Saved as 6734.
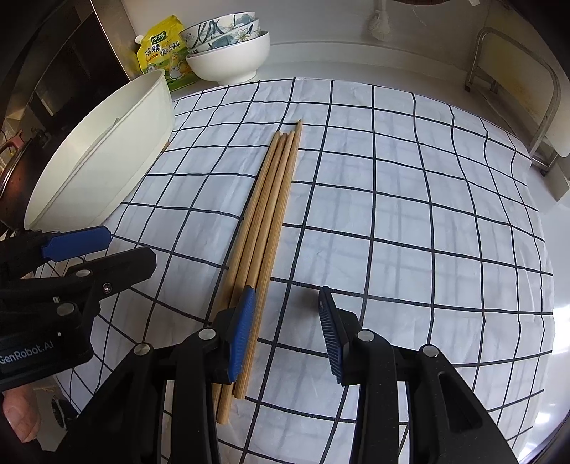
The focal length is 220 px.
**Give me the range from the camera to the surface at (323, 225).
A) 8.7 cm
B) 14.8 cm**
B

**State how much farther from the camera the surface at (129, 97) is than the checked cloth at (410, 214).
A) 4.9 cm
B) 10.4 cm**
B

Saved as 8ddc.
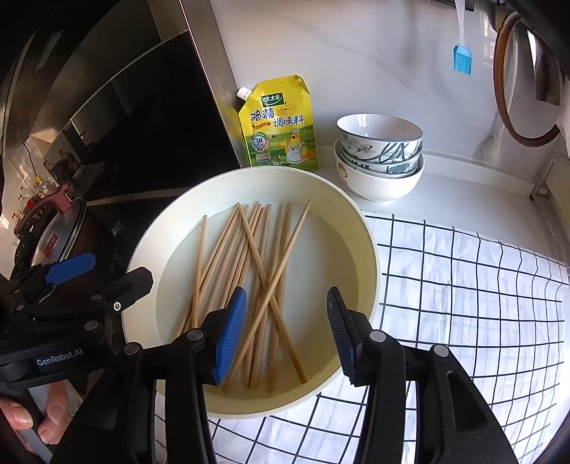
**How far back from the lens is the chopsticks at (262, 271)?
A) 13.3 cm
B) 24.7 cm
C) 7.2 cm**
B

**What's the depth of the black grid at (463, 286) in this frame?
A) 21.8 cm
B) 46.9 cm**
A

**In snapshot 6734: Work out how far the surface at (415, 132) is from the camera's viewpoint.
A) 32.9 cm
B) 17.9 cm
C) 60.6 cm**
B

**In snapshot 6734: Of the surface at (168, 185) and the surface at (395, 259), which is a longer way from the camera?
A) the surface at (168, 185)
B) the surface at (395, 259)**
A

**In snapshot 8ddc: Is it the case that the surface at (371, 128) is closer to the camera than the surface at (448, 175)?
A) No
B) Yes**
B

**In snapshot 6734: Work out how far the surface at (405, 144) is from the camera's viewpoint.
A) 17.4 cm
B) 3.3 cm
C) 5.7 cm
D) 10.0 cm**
A

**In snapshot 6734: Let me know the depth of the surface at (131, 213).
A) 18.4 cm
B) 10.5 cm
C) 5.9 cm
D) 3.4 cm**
A

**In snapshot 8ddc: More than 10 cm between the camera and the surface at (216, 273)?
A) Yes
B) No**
A

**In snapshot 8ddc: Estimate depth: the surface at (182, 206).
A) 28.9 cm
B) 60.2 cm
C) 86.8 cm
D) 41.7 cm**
A

